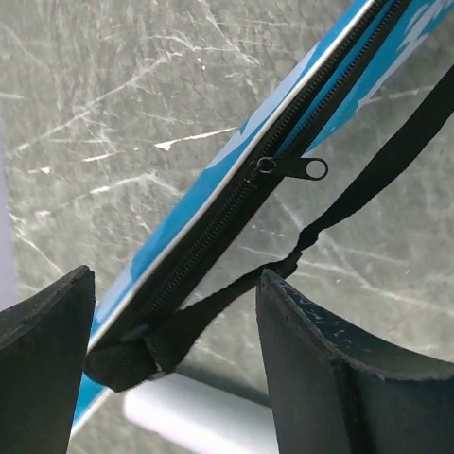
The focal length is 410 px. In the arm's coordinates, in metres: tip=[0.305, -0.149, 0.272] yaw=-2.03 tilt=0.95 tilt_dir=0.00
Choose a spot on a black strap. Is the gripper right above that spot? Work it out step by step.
Black strap: pixel (125, 363)
Where the gripper would land: (205, 269)
Offset right in the image ≈ -0.029 m
Offset up in the image ≈ -0.040 m
Image right, in the arm's axes = (cos(yaw), sin(yaw)) = (cos(-2.03), sin(-2.03)) = (-0.443, -0.896)
Image up, in the arm's axes = (-sin(yaw), cos(yaw)) = (0.896, -0.443)
Move = offset right × image right + offset up × image up = -0.029 × (-0.443, -0.896) + (-0.040) × (0.896, -0.443) = (-0.023, 0.044) m
Target = tip + move = (0.305, -0.149) + (-0.023, 0.044) = (0.282, -0.105) m
Distance to move = √((-0.023)² + 0.044²) = 0.050 m
Lined up (within 0.02 m)? 0.050 ≥ 0.02, so no
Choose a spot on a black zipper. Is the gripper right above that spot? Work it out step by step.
Black zipper: pixel (165, 292)
Where the gripper would land: (205, 269)
Offset right in the image ≈ -0.015 m
Offset up in the image ≈ -0.010 m
Image right, in the arm's axes = (cos(yaw), sin(yaw)) = (cos(-2.03), sin(-2.03)) = (-0.443, -0.896)
Image up, in the arm's axes = (-sin(yaw), cos(yaw)) = (0.896, -0.443)
Move = offset right × image right + offset up × image up = -0.015 × (-0.443, -0.896) + (-0.010) × (0.896, -0.443) = (-0.002, 0.018) m
Target = tip + move = (0.305, -0.149) + (-0.002, 0.018) = (0.303, -0.131) m
Distance to move = √((-0.002)² + 0.018²) = 0.018 m
Lined up (within 0.02 m)? 0.018 < 0.02, so yes
